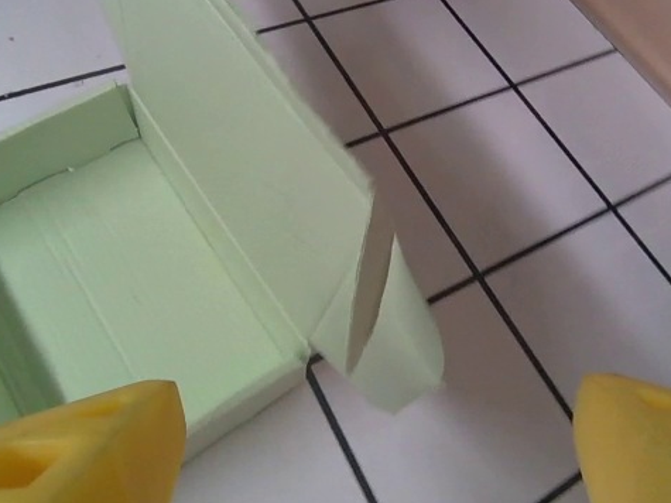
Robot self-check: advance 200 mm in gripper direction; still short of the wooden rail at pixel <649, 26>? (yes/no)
Yes

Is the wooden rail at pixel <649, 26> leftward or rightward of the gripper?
right

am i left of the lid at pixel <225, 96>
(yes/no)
No

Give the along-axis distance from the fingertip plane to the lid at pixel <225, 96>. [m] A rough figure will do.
0.09

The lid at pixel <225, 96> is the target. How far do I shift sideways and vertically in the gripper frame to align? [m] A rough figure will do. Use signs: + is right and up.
-0.04, 0.03

